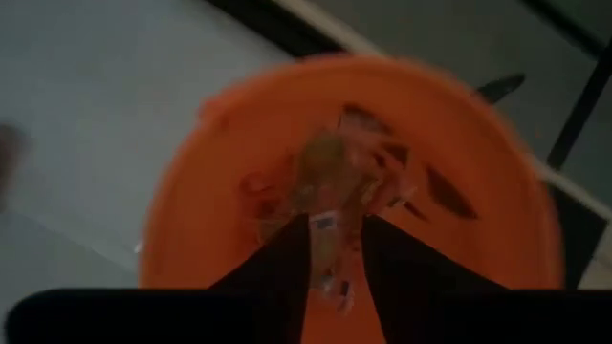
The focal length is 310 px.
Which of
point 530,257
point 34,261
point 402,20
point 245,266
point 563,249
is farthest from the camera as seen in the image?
point 402,20

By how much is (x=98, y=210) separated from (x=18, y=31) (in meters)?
0.125

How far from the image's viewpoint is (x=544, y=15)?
1.196 metres

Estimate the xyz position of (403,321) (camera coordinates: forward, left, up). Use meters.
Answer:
(0.072, -0.022, -0.034)

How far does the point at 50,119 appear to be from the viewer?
19.9cm

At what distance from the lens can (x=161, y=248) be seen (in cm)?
10.1

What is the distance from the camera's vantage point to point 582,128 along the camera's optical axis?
47.87 inches

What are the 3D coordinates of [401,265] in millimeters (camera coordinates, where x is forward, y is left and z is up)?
(72, -21, -21)

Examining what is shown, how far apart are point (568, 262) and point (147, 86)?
32.4 centimetres

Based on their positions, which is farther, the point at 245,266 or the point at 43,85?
the point at 43,85

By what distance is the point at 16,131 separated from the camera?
19.6cm

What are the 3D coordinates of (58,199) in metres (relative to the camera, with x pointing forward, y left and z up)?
(0.198, 0.161, -0.017)

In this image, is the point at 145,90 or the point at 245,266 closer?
the point at 245,266

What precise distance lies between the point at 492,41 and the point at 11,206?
1.406 m

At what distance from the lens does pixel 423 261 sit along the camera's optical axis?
7.0 centimetres

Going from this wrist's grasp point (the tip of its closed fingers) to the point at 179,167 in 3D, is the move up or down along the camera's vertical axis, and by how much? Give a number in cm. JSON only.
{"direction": "up", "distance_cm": 2.0}

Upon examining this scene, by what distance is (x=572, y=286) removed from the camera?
226 millimetres

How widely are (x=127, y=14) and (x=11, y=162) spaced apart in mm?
120

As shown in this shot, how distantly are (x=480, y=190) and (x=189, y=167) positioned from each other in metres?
0.122

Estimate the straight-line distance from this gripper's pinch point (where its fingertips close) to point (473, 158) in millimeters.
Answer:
69

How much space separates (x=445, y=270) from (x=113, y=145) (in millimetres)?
213

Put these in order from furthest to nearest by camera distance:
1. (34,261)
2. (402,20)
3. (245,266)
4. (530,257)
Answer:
(402,20) → (34,261) → (530,257) → (245,266)

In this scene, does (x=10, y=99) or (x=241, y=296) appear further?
(x=10, y=99)

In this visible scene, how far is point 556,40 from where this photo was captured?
47.31 inches

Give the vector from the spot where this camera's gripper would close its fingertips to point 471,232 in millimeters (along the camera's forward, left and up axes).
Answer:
(39, -68, -10)

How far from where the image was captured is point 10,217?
0.194 metres

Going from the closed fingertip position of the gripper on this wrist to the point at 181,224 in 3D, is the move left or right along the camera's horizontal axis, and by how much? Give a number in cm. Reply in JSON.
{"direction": "left", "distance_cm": 5.4}
